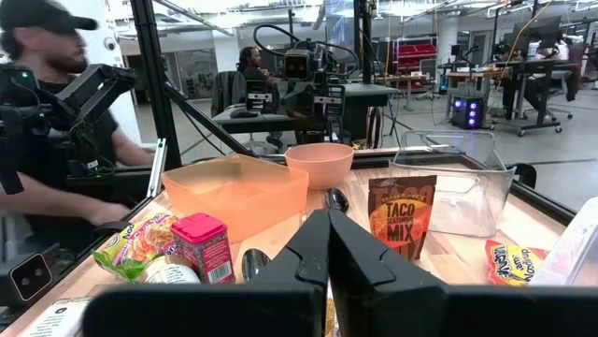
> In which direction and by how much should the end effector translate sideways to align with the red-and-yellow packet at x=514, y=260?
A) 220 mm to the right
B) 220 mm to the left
A
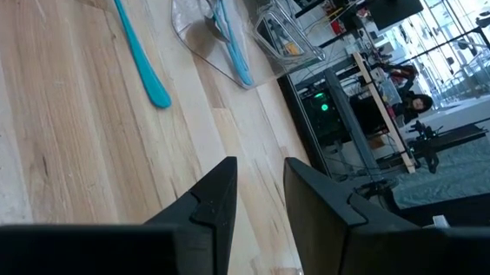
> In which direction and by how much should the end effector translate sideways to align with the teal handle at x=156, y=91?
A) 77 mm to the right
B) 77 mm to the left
B
